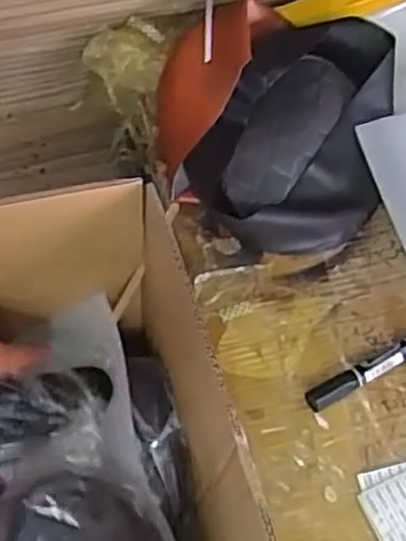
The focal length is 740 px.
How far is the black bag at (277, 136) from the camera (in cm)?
73.2
